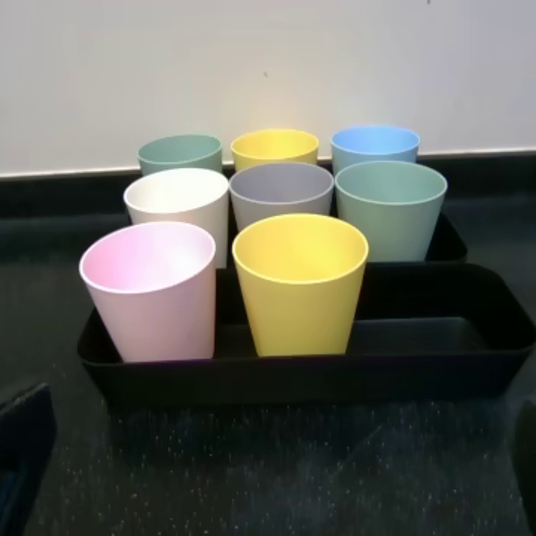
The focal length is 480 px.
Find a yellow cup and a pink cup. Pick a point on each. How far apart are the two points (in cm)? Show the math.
Yellow cup: pixel (300, 252), depth ≈ 30.4 cm
Pink cup: pixel (146, 265), depth ≈ 28.8 cm
Gap in the image plane ≈ 9.3 cm
Depth gap = 30.4 - 28.8 = 1.6 cm
Total distance = √(gap in the image plane² + depth gap²) = √(9.3² + 1.6²) = 9.4 cm
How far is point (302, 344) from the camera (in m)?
0.270
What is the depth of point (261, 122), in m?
0.459
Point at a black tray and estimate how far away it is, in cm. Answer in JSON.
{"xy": [444, 329], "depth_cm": 33.0}
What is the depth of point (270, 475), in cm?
25.0
